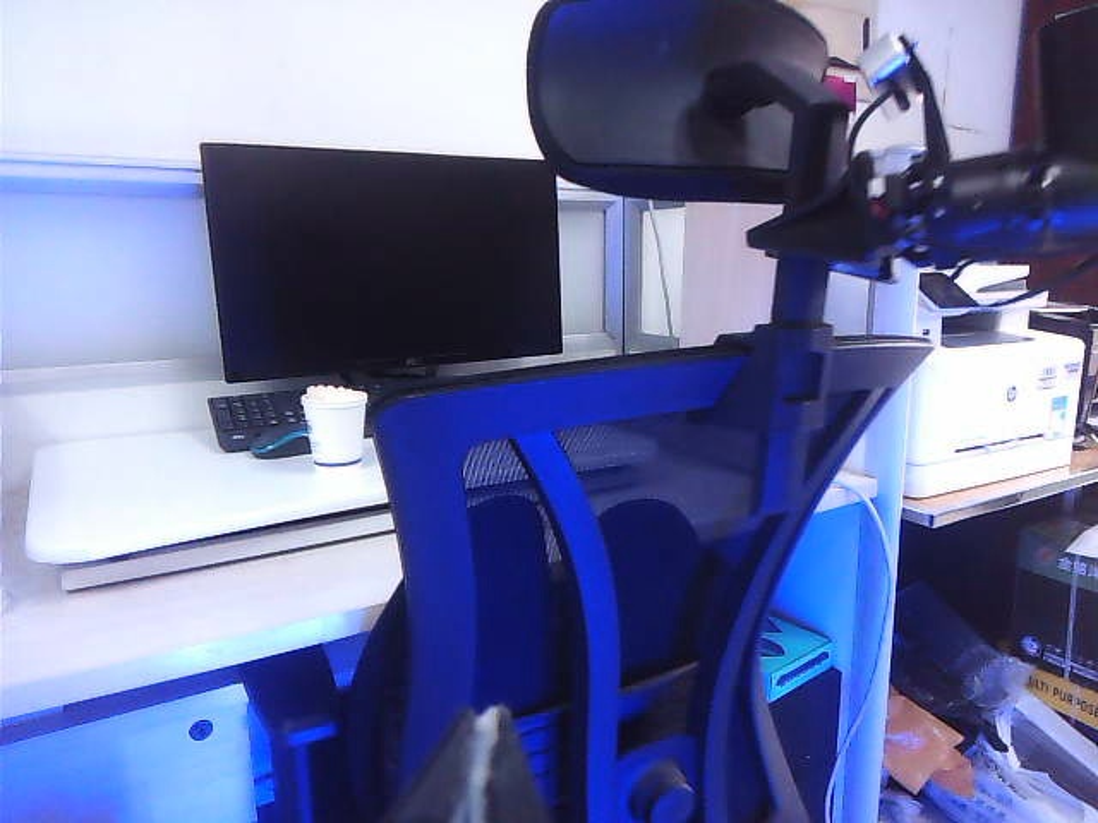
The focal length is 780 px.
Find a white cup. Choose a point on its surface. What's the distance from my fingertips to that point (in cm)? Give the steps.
Where the fingertips would meet: pixel (487, 725), depth ≈ 9.5 cm
White cup: pixel (335, 426), depth ≈ 93.1 cm
Forward = object depth − fingertip depth = 93.1 − 9.5 = 83.6 cm
Right of the fingertips ≈ -26.3 cm
Down from the fingertips ≈ -2.3 cm
Total distance = √(forward² + right² + down²) = √(83.6² + (-26.3)² + (-2.3)²) = 87.7 cm
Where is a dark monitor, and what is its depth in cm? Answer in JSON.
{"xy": [376, 258], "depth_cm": 120.5}
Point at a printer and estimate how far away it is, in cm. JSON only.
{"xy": [995, 403], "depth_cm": 126.6}
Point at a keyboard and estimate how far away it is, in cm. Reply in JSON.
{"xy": [258, 415], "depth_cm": 110.8}
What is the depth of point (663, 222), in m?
1.482
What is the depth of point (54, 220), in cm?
108.3
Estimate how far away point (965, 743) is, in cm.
142.3
